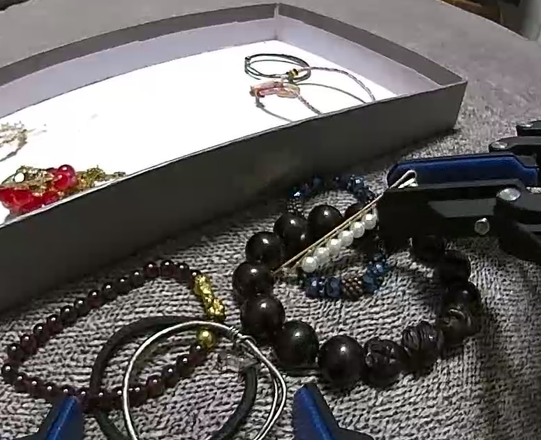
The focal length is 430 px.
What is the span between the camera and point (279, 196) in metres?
0.19

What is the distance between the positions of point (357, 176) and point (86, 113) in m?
0.17

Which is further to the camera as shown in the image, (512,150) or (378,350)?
(512,150)

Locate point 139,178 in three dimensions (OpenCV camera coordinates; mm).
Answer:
(-42, -14, 137)

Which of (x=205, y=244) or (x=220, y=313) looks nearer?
(x=220, y=313)

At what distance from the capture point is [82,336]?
0.418ft

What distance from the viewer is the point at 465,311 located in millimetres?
135

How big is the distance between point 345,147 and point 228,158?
0.07m

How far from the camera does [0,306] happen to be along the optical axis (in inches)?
5.01

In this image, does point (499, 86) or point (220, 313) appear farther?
point (499, 86)

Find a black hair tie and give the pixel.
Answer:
(109,427)

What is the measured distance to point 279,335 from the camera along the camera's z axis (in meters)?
0.13

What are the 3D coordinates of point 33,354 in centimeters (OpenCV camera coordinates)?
(-7.7, 4.3, 12.0)

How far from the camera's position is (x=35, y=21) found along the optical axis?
48.9 centimetres

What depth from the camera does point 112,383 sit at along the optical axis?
115mm

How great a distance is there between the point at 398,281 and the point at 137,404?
0.340 feet

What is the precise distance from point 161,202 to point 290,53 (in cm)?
24.3

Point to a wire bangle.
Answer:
(204, 395)

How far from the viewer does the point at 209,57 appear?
0.33 meters
